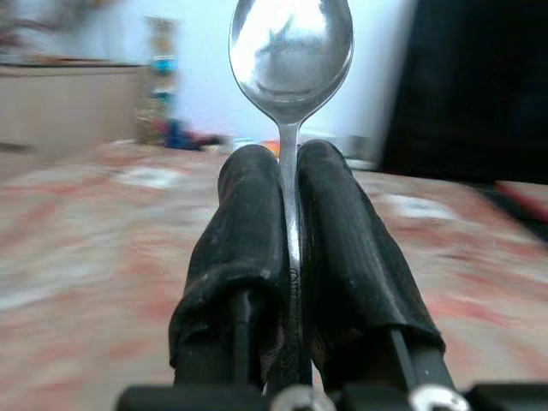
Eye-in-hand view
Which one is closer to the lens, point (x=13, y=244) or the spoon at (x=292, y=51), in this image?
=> The spoon at (x=292, y=51)
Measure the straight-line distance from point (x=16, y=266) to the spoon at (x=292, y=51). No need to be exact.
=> 16 inches
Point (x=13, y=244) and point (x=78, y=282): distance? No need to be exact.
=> 5 inches
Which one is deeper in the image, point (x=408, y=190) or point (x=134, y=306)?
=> Point (x=408, y=190)
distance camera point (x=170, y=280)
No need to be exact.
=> 15 inches
